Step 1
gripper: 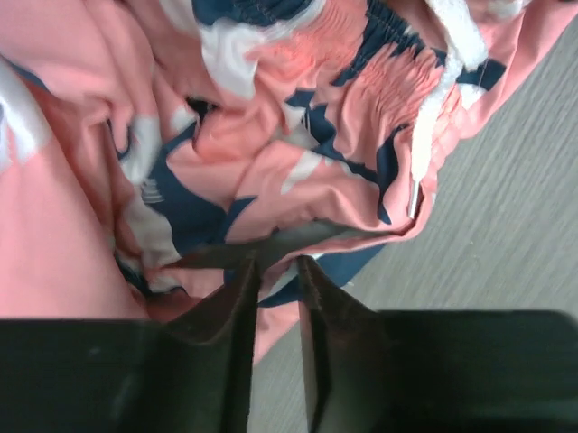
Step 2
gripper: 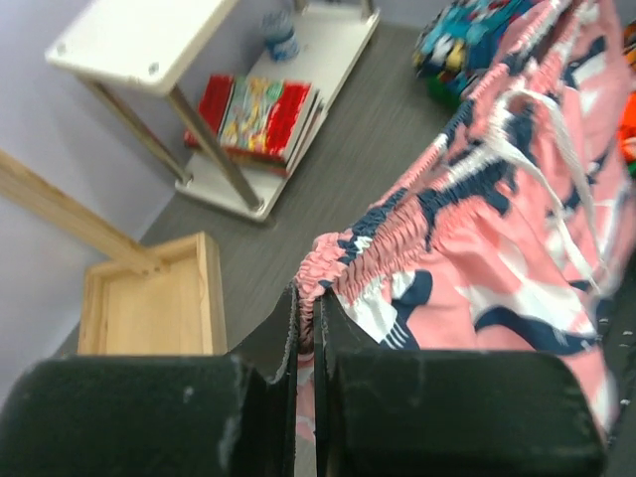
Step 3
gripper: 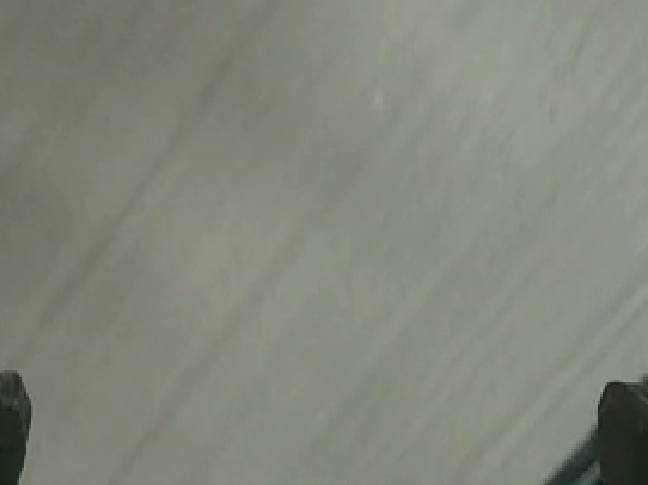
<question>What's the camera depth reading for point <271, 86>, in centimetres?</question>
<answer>37.9</answer>
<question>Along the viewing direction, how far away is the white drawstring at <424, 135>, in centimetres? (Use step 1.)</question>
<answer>12.9</answer>
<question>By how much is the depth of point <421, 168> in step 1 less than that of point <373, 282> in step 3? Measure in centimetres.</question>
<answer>27.6</answer>
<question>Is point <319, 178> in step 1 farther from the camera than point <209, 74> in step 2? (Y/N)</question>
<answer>N</answer>
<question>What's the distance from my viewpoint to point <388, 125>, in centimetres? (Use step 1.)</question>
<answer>13.2</answer>
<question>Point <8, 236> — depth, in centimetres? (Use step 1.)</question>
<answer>13.7</answer>
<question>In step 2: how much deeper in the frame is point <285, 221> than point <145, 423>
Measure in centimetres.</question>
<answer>66.7</answer>
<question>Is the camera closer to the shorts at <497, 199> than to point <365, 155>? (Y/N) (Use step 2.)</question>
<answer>Y</answer>
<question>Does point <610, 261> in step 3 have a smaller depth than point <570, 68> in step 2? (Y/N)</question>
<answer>N</answer>
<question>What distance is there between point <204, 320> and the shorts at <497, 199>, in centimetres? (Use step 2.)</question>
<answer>50.5</answer>
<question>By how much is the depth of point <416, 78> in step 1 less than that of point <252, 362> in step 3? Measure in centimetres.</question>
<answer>28.9</answer>
